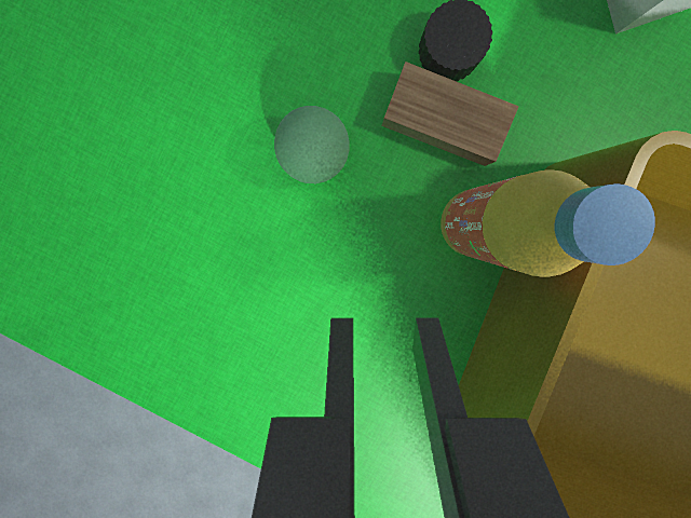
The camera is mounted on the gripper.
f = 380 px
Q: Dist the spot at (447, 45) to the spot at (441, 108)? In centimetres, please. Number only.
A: 4
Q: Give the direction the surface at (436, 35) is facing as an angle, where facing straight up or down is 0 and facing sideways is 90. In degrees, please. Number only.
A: 0
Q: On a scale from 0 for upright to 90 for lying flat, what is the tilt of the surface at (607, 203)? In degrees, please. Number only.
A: 90
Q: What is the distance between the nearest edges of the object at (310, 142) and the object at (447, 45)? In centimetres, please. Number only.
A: 8
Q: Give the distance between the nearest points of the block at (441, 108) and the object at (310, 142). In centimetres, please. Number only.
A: 3
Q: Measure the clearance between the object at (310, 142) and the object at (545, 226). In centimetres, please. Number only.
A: 8
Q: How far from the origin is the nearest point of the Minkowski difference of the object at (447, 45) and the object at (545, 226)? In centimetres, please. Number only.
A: 8
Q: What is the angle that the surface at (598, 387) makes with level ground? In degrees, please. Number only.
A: 0
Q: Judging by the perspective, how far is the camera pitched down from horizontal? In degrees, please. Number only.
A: 84
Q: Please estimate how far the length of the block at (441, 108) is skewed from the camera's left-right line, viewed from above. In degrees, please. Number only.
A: 21
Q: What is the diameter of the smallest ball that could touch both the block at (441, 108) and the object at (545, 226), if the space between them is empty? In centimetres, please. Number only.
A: 2
